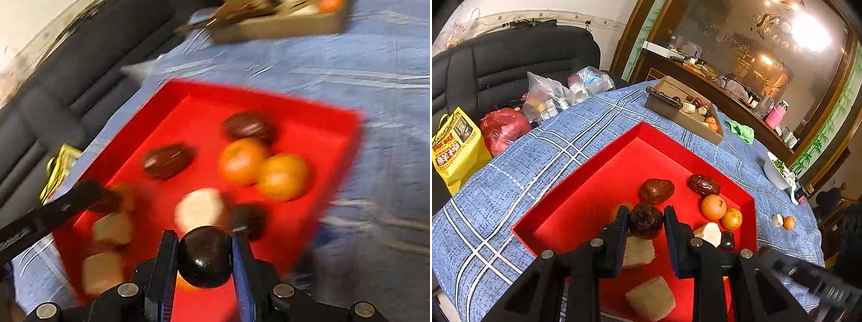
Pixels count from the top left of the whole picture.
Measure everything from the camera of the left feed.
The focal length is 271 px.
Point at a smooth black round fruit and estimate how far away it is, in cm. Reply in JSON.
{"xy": [206, 257], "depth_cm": 10.9}
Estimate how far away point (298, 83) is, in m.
0.25
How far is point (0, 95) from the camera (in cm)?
96.9
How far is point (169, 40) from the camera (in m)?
1.10
